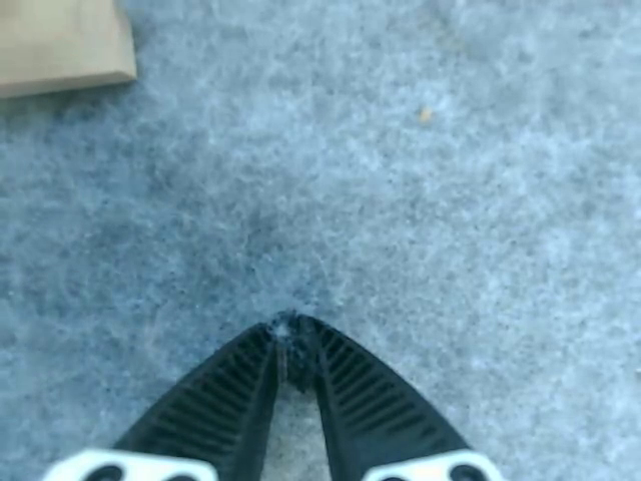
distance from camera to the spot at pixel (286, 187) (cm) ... 11.5
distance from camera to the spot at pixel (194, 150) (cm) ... 11.3
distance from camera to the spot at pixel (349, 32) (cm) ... 11.1
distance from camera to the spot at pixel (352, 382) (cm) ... 9.7
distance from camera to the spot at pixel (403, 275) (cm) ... 11.7
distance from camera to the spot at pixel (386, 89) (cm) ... 11.2
